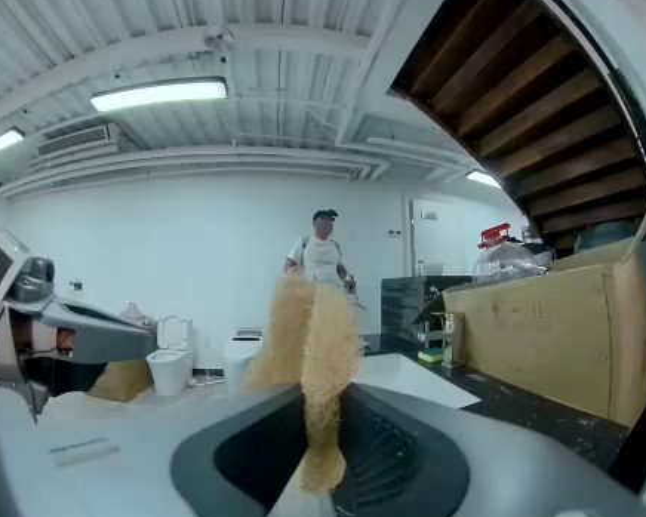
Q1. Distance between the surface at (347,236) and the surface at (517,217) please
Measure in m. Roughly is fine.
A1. 3.28 m

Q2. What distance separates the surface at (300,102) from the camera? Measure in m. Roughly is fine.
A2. 1.80 m

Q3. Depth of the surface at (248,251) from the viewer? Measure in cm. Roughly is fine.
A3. 258 cm

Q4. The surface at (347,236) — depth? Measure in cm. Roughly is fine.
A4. 289 cm

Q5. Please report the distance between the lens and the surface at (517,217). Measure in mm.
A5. 3280 mm

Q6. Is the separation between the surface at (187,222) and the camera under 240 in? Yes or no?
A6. yes

